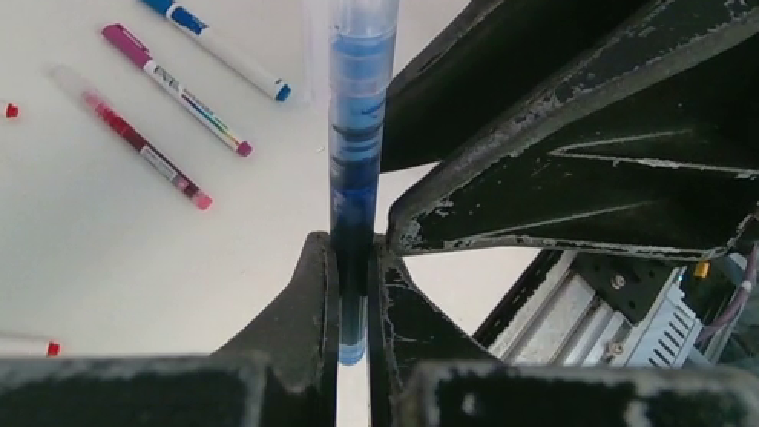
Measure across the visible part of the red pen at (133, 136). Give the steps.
Physical span ≈ 14.7 cm
Edge pixels: (56, 68), (210, 204)
Span in pixels = √((210 - 56)² + (204 - 68)²) = 205 px
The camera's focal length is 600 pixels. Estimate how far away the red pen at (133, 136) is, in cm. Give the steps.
Distance from the camera = focal length · physical span / span in pixels = 600 · 14.7 / 205 = 43.0 cm
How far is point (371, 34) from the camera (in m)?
0.089
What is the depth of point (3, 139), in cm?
38.1
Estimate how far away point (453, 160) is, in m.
0.118
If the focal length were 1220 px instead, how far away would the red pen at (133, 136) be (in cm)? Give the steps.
Distance from the camera = focal length · physical span / span in pixels = 1220 · 14.7 / 205 = 87.5 cm
